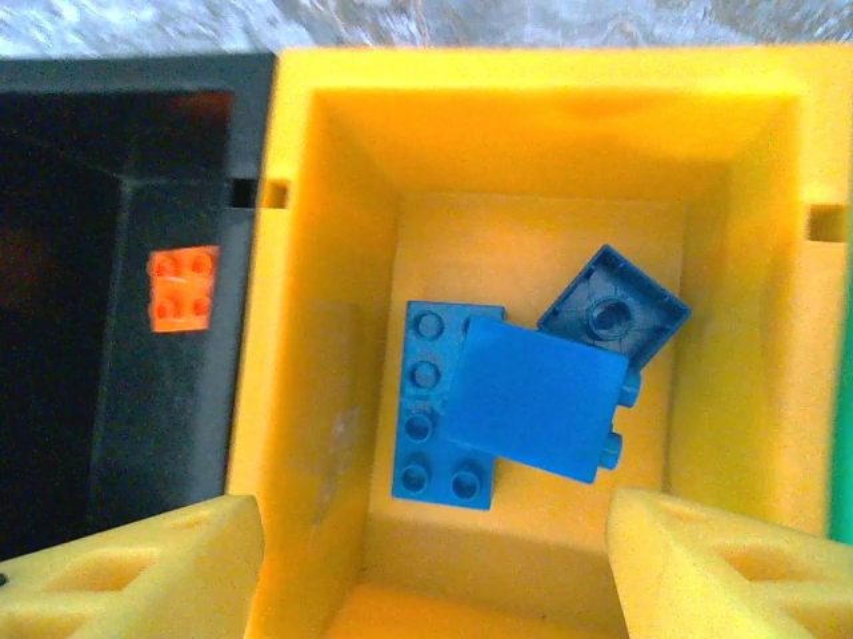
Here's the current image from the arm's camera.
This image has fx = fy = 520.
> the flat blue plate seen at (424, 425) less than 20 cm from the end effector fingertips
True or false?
True.
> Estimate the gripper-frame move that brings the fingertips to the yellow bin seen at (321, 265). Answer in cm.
Left 2.8 cm, up 2.8 cm, forward 5.6 cm.
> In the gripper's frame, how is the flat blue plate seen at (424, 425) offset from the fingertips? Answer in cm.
Left 0.2 cm, down 2.8 cm, forward 6.5 cm.
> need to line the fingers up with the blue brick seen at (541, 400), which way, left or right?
Right.
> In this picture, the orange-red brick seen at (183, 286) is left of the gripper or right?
Left.
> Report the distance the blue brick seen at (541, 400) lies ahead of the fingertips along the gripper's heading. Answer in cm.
Around 4.0 cm.
